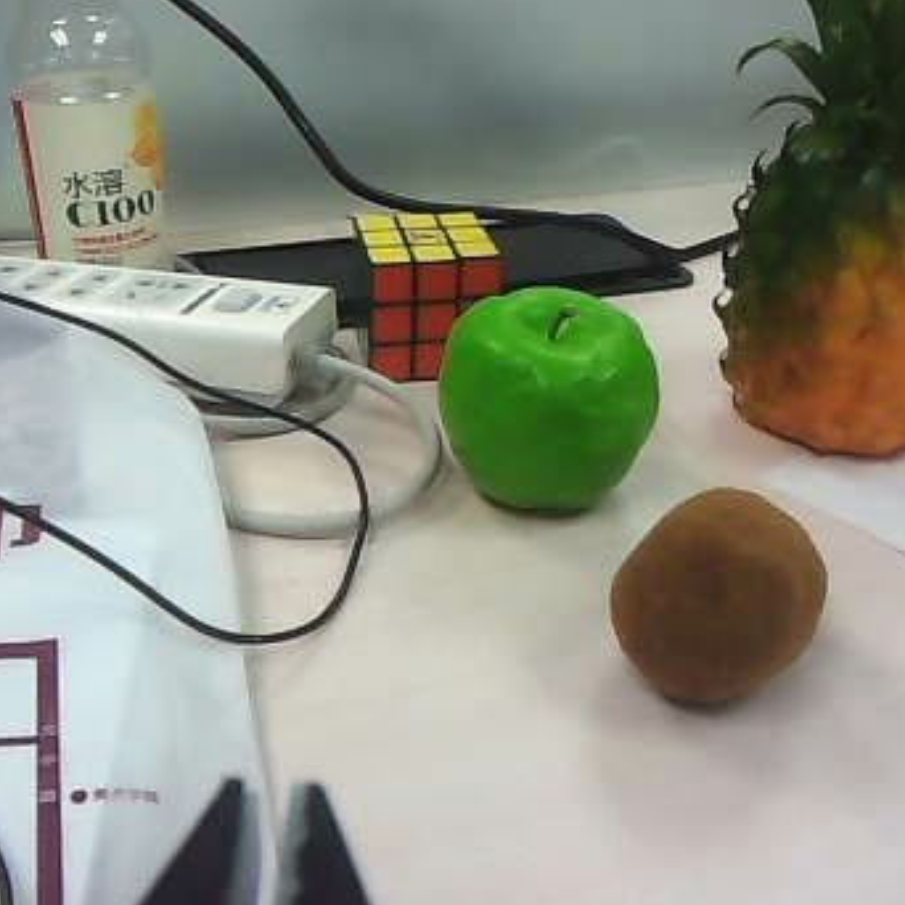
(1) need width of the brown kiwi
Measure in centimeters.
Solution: 6.2 cm
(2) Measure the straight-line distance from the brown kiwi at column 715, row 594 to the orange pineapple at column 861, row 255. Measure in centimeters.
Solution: 15.9 cm
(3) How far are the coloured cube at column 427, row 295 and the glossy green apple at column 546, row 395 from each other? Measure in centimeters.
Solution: 11.9 cm
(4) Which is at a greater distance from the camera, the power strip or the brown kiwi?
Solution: The power strip
